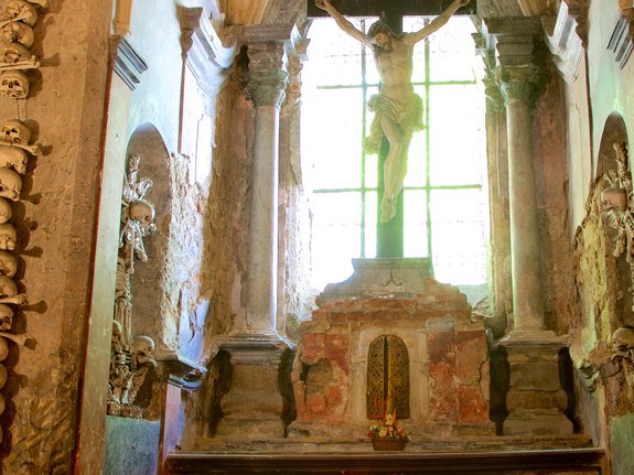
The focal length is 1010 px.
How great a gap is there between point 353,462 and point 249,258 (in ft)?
9.50

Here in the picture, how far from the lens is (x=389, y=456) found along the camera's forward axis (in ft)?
25.0

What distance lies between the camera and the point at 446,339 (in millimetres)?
8940

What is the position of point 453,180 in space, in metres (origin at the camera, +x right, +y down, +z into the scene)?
(1.49, -0.63, 10.99)

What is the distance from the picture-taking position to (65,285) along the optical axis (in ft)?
21.1

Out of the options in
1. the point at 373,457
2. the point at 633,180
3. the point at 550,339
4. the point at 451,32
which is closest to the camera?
the point at 633,180

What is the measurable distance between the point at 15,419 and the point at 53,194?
1416mm

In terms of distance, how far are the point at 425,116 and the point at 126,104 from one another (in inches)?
186

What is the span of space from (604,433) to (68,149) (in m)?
4.50

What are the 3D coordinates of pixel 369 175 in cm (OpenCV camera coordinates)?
(58, -68, 1115)

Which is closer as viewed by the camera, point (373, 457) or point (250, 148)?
point (373, 457)

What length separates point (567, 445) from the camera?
8.42 m

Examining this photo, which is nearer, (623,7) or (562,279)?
(623,7)

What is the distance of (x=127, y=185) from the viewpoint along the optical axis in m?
7.76

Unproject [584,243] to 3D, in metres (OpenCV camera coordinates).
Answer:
(2.32, 0.05, 8.68)

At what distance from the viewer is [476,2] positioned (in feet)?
34.3

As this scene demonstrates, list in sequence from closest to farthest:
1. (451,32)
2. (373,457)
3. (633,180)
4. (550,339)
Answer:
(633,180) < (373,457) < (550,339) < (451,32)

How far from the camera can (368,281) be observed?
373 inches

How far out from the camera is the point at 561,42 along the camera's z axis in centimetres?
926

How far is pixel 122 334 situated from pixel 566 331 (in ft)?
13.7

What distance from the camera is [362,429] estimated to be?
29.0ft

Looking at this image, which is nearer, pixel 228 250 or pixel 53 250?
pixel 53 250

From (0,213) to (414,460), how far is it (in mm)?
3441
